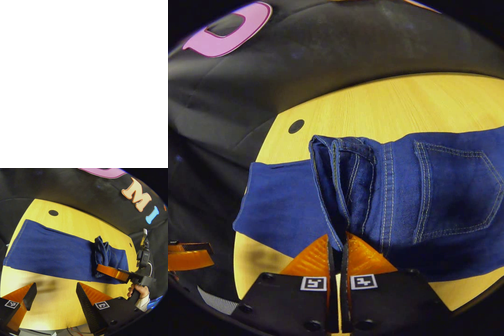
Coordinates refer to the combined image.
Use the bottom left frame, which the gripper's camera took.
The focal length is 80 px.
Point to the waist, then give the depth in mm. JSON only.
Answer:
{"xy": [101, 253], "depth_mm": 321}

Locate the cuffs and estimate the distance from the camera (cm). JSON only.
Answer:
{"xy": [15, 245], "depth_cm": 19.6}

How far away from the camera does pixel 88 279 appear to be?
1.022 ft

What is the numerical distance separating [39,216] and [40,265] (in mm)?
268

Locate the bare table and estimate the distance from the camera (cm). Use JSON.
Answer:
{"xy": [53, 311], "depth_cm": 18.6}

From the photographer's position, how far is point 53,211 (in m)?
0.372

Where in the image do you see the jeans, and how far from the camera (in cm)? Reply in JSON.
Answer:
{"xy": [53, 253], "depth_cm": 26.8}

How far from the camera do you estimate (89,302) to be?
84 millimetres

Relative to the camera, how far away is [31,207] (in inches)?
11.88

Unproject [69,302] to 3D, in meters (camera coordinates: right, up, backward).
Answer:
(-0.035, -0.200, -0.232)

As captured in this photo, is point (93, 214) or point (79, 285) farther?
point (93, 214)

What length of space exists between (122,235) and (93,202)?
1.461 ft

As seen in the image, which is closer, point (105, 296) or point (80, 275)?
point (105, 296)

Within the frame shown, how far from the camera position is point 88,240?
15.92 inches

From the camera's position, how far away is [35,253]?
0.230 meters

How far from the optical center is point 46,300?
192mm

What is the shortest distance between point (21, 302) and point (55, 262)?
8.21 inches

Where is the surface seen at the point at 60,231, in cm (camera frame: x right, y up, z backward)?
(-9.3, 9.6, -32.1)

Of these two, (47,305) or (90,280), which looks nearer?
(47,305)

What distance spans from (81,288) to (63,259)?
0.585 ft

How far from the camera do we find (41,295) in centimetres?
19.2
